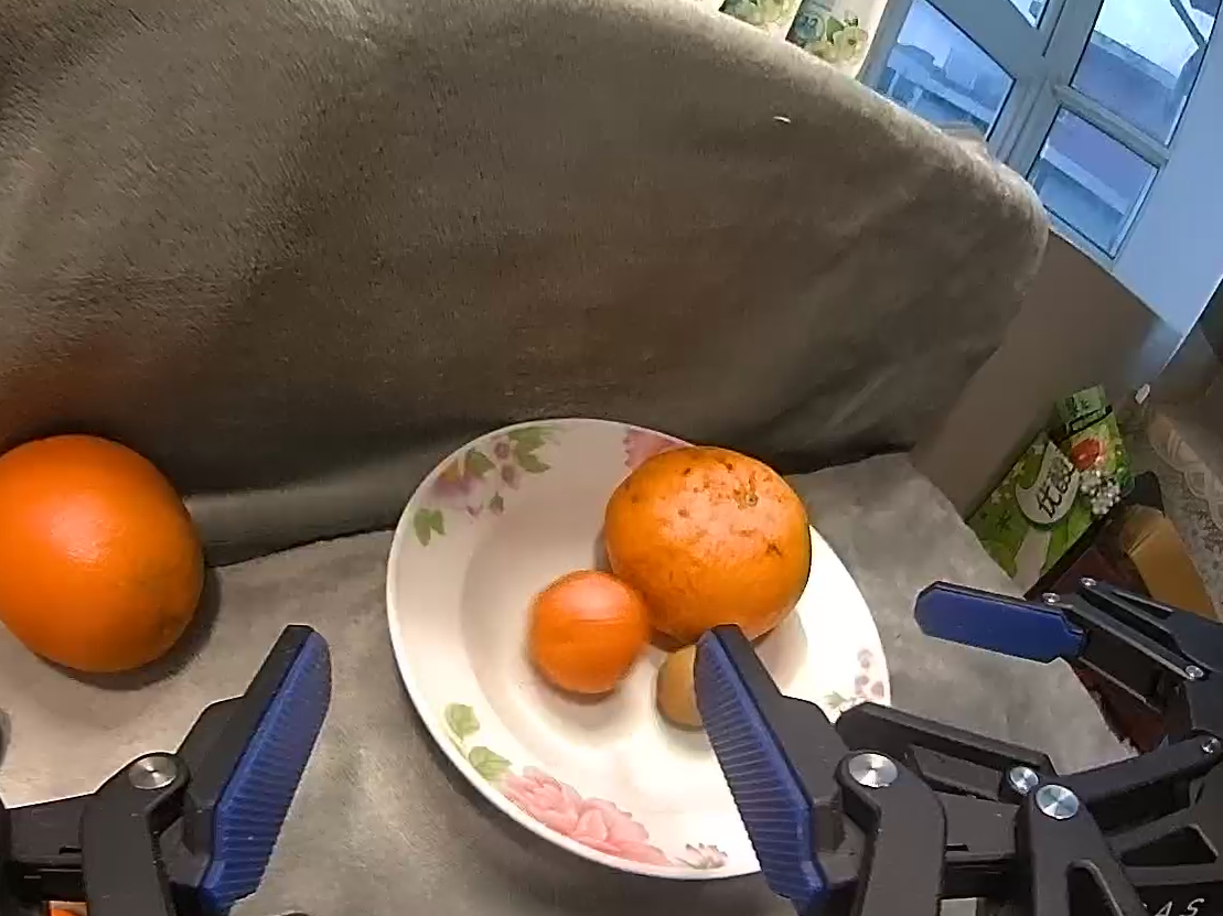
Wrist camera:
[request] Which is further into the scene, the white floral plate or the small tangerine? Format: JSON
[reply] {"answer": "white floral plate"}
[request] Give me the depth of the grey blanket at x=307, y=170. Give it in inches. Format: JSON
[reply] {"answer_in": 5.3}
[request] gripper aperture needed for the small tangerine? Give it in inches. Format: JSON
[reply] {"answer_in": 1.4}
